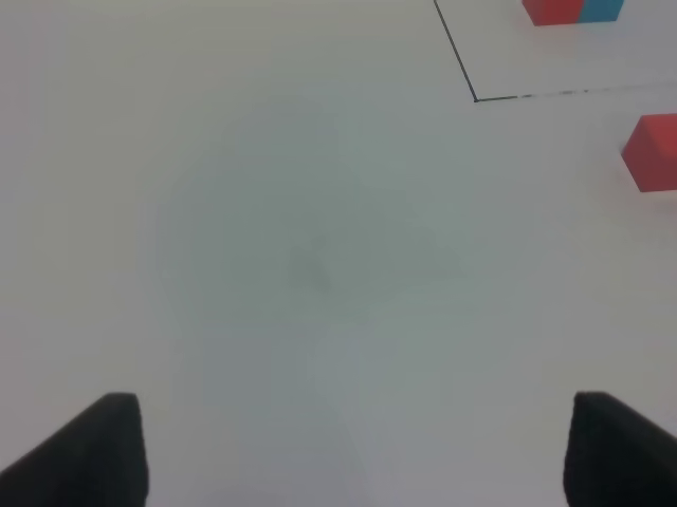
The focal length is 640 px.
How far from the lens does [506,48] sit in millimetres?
566

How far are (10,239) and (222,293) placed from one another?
14.3 cm

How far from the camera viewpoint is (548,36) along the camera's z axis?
22.80 inches

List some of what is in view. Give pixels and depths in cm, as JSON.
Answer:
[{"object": "red cube", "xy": [653, 153], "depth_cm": 45.5}]

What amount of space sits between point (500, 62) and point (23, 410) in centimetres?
44.5

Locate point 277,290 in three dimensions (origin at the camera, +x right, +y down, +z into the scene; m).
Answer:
(-0.042, 0.021, 0.401)

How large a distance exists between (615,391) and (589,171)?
18.1 centimetres

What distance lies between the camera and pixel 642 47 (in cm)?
57.8

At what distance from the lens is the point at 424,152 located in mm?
483

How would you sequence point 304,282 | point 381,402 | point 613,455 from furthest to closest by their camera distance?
point 304,282 > point 381,402 > point 613,455

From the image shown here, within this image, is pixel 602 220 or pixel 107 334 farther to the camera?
pixel 602 220

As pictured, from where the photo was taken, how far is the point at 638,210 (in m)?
0.459

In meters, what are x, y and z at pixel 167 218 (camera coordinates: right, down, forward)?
(-0.119, -0.026, 0.432)

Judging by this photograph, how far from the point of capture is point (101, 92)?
502 mm

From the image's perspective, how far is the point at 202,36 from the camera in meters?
0.551

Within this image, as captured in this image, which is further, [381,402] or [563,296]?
[563,296]

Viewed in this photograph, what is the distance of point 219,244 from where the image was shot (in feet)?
1.380

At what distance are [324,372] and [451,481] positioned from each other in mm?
90
